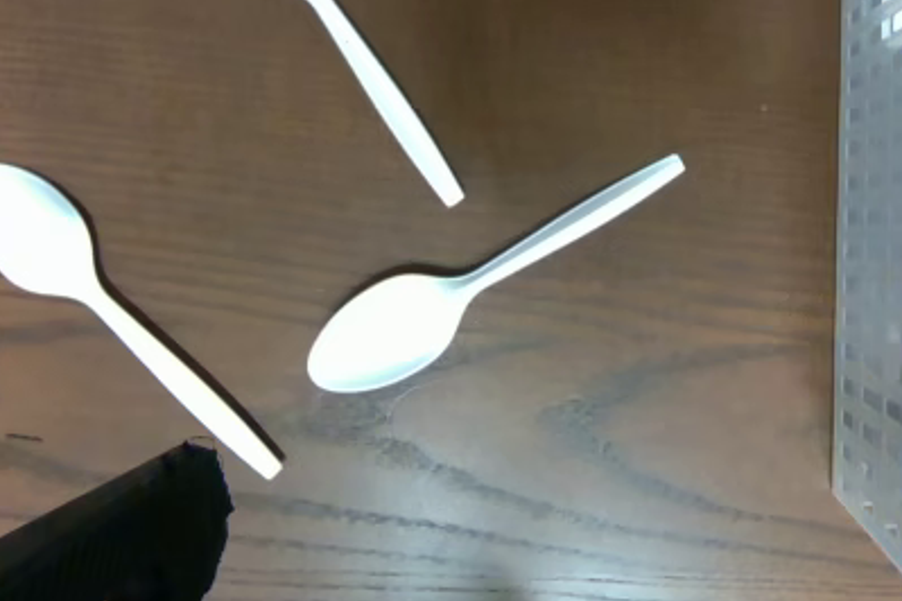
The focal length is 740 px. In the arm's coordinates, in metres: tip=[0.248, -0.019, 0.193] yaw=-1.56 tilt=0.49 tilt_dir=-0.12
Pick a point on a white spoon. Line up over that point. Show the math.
White spoon: at (30, 229)
Spot straight below the gripper: (523, 324)
Offset right in the picture ≈ -0.195 m
Offset up in the picture ≈ 0.036 m
Picture right, in the arm's axes = (cos(yaw), sin(yaw)) = (cos(-1.56), sin(-1.56)) = (0.011, -1.000)
Picture up, in the arm's axes = (-sin(yaw), cos(yaw)) = (1.000, 0.011)
Move = offset right * picture right + offset up * picture up = -0.195 * (0.011, -1.000) + 0.036 * (1.000, 0.011) = (0.034, 0.195) m
Goal = tip + move = (0.248, -0.019) + (0.034, 0.195) = (0.282, 0.176) m
Distance to move = sqrt(0.034^2 + 0.195^2) = 0.198 m
Lined up to begin with (within 0.02 m)? 0.198 >= 0.02, so no
